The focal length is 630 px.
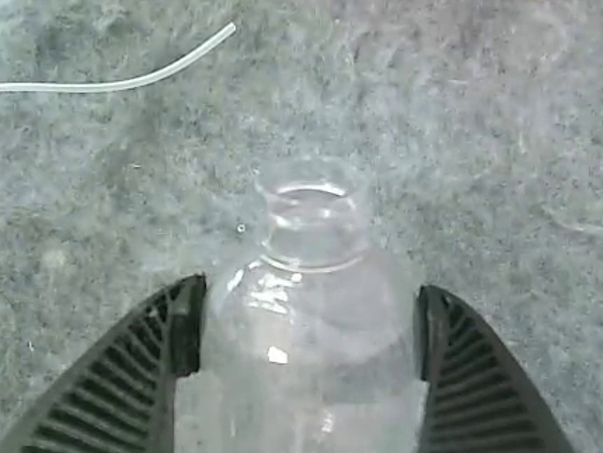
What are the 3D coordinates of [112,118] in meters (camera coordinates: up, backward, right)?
(0.041, -0.236, -0.071)

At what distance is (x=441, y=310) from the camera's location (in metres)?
0.126

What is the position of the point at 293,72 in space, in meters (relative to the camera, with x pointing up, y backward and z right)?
(0.058, -0.235, -0.003)

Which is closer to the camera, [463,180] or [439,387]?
[439,387]

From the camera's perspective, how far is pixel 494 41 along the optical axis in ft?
0.761

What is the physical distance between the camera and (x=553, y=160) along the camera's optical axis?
227 mm

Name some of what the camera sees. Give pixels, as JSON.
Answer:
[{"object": "uncapped bottle", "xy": [313, 380]}]

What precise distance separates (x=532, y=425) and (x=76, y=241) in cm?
18.2

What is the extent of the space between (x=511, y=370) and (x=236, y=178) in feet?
0.477

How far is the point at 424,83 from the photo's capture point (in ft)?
0.760

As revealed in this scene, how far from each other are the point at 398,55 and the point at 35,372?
17.4cm

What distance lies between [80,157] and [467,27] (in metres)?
0.152

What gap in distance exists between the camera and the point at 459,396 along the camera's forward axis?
0.333 ft

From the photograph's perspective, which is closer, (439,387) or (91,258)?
(439,387)

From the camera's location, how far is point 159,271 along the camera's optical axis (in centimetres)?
22.9

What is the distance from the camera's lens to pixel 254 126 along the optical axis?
0.233 metres

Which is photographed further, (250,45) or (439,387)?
(250,45)

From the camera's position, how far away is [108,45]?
240mm
